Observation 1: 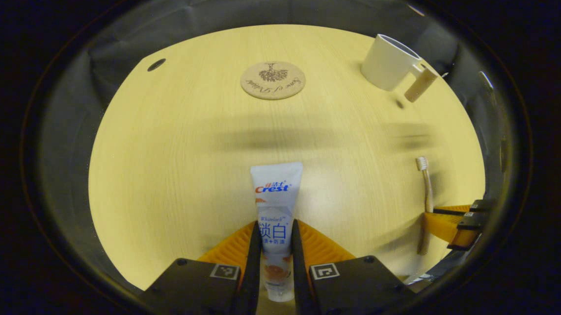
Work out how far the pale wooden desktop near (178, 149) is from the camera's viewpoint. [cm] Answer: Roughly 19.3 centimetres
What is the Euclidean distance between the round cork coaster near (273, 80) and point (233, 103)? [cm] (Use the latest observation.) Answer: Roughly 8.4 centimetres
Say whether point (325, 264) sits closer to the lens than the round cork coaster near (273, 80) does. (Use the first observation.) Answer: Yes
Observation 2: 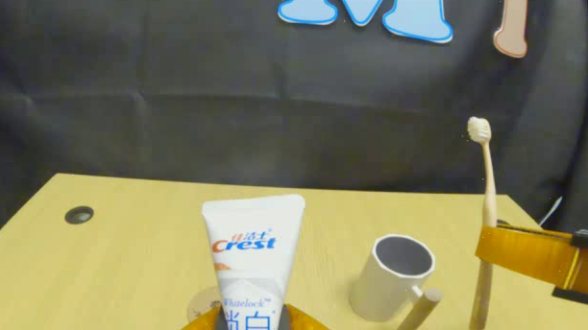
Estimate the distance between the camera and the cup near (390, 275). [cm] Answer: Roughly 34.1 centimetres
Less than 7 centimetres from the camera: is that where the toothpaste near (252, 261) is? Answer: No
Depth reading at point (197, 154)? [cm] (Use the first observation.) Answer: Roughly 19.0 centimetres
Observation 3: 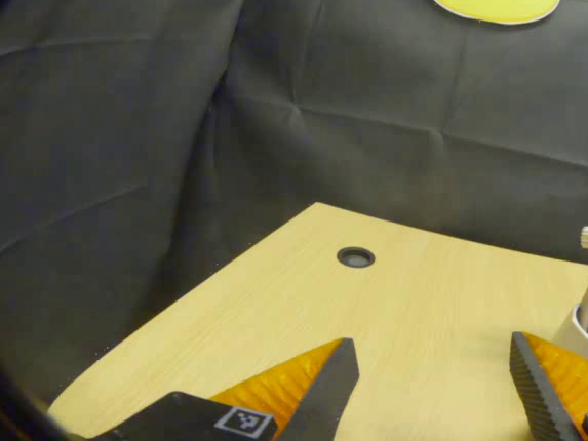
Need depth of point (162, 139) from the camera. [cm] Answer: Roughly 89.7 centimetres
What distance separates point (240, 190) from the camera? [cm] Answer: Roughly 105.3 centimetres
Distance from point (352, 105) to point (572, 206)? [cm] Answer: Roughly 59.4 centimetres
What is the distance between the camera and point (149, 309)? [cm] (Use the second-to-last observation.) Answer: Roughly 34.7 centimetres
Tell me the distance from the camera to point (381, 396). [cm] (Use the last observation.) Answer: Roughly 28.9 centimetres
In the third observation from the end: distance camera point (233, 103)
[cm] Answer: Roughly 22.2 centimetres
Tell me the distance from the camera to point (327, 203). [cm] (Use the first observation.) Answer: Roughly 17.2 centimetres
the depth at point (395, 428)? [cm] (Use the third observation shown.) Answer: Roughly 24.6 centimetres
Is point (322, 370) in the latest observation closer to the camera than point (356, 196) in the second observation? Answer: Yes
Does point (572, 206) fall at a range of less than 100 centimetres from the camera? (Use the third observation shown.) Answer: Yes
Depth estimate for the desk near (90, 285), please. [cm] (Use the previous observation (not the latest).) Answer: Roughly 35.7 centimetres
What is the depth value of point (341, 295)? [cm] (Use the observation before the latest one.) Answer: Roughly 42.8 centimetres
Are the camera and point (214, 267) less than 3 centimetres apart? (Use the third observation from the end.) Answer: No
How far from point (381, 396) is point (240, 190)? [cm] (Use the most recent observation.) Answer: Roughly 86.1 centimetres
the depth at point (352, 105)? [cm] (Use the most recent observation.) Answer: Roughly 75.1 centimetres
